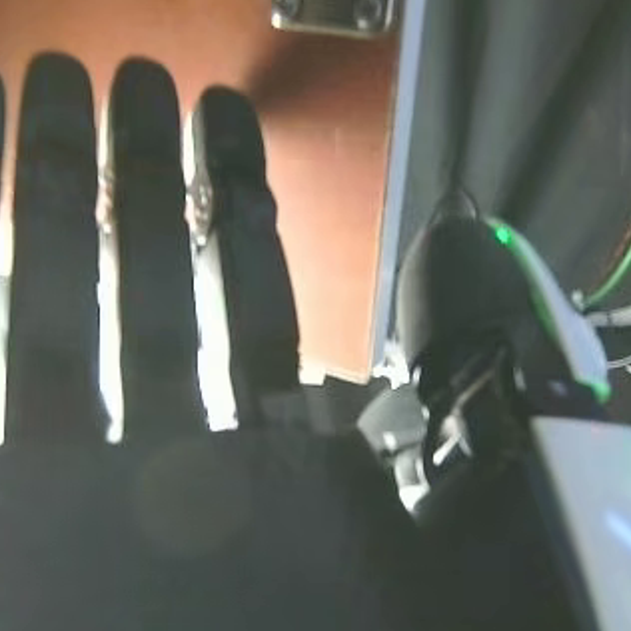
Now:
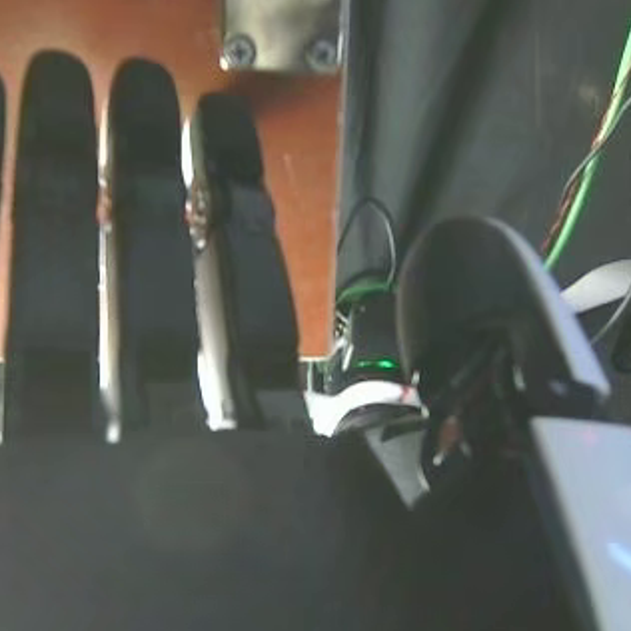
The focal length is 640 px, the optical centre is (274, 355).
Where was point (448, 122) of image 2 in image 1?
[536, 161]
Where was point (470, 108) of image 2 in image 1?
[557, 149]
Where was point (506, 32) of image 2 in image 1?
[595, 80]
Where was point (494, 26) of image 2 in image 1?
[584, 74]
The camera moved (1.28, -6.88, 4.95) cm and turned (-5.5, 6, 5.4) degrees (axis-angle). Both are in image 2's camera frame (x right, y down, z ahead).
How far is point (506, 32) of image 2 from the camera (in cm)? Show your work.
In image 1: (595, 80)
Lens distortion: too large to triangulate
Depth ≈ 62.3 cm
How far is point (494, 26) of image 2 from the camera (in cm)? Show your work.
In image 1: (584, 74)
Lens distortion: too large to triangulate
Depth ≈ 62.1 cm
